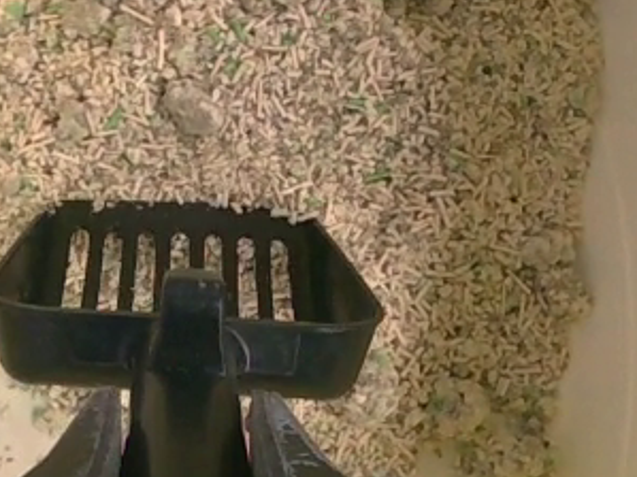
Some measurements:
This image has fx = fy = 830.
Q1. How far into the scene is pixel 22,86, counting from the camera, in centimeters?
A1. Roughly 30.5 cm.

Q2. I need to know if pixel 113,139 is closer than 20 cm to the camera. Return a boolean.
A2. False

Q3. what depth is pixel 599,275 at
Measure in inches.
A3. About 12.4 in from the camera.

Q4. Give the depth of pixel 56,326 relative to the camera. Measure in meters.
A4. 0.186 m.

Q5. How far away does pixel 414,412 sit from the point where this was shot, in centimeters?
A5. 30.6 cm, roughly.

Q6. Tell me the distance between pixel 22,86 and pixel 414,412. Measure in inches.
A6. Around 7.4 in.

